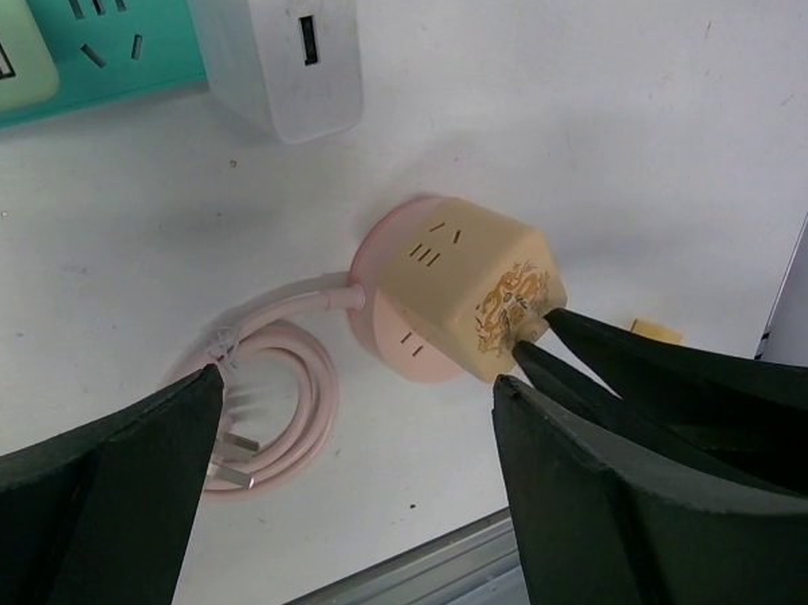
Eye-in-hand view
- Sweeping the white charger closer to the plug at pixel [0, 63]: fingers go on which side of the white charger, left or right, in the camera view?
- right
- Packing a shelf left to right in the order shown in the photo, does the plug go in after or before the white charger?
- before
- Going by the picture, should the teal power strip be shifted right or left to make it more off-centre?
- left
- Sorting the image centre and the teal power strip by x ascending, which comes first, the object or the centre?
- the object
